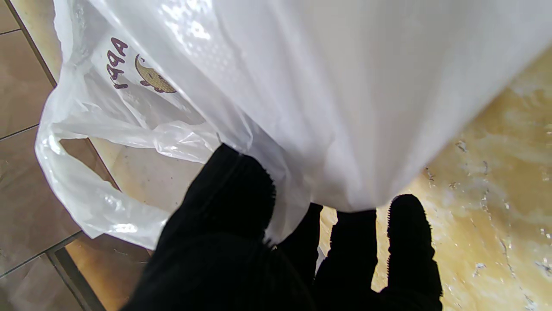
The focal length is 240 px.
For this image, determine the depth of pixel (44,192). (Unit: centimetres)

43.8cm.

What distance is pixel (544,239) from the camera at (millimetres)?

123mm.

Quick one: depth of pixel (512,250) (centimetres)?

14.2cm.

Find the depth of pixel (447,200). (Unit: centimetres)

16.7cm.

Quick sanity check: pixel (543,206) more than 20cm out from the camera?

Nope.

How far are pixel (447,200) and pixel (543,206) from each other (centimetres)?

5.2cm.

